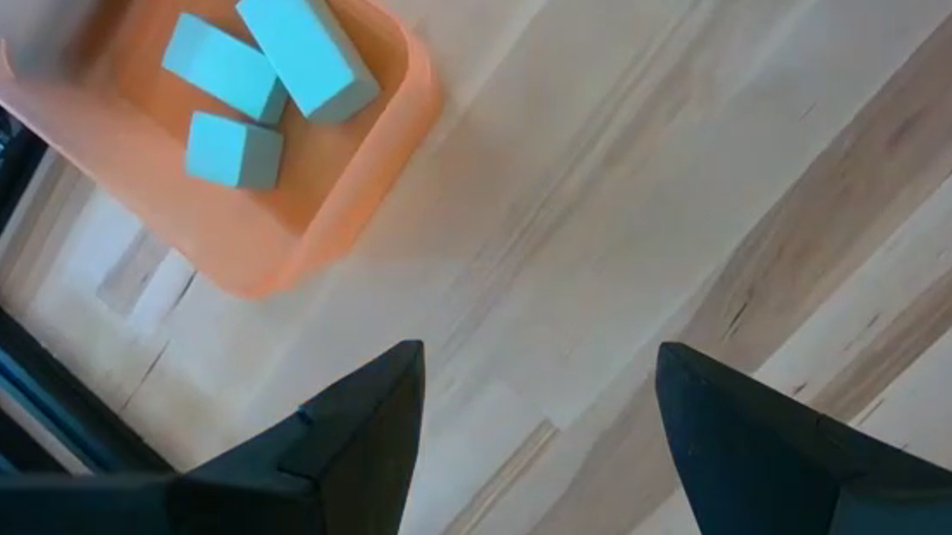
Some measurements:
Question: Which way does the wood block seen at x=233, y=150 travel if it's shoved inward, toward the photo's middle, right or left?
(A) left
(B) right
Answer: B

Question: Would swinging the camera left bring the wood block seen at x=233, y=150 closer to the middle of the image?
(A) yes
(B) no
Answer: A

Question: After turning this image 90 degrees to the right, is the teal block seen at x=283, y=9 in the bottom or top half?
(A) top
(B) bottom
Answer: A

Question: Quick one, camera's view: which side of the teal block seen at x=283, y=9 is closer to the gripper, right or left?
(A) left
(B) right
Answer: B

